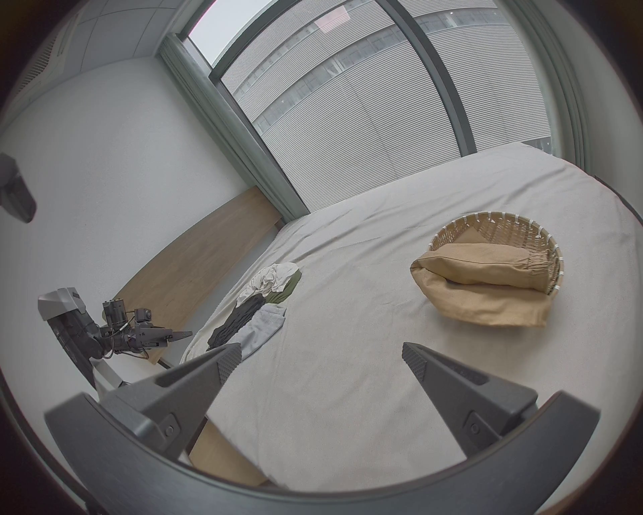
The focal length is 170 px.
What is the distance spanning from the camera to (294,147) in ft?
4.170

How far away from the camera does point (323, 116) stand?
1.051 meters

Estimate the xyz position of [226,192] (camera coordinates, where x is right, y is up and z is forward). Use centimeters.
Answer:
(-79.5, 54.8, 130.0)

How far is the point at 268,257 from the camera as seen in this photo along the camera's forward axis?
1154 mm

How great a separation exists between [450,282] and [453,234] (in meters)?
0.174

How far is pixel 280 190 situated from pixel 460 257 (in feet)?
4.719

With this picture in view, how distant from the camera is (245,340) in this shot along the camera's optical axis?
21.13 inches

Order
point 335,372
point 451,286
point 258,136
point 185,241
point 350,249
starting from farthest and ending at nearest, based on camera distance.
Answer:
point 258,136 > point 185,241 > point 350,249 > point 335,372 > point 451,286

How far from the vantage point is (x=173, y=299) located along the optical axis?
0.786m

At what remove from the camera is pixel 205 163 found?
3.831 feet

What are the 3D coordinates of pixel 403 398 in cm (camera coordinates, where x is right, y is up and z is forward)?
(13.7, -23.2, 22.2)

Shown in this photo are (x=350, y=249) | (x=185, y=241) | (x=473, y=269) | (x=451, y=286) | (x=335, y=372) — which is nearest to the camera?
(x=473, y=269)

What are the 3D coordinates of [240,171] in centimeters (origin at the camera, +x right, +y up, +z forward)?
(-73.0, 78.9, 139.8)

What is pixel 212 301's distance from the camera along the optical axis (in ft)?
3.219

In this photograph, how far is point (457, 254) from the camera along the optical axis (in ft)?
0.779

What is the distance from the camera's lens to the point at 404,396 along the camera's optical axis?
0.731 feet

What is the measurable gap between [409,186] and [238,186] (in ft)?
4.510

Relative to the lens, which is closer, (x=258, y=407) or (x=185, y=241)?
(x=258, y=407)

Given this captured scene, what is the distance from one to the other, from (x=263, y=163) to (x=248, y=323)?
4.076ft

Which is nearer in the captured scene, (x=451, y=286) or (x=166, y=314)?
(x=451, y=286)

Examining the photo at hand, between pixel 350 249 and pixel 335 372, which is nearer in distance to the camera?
pixel 335 372

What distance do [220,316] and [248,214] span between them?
840mm

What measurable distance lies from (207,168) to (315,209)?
3.300 ft
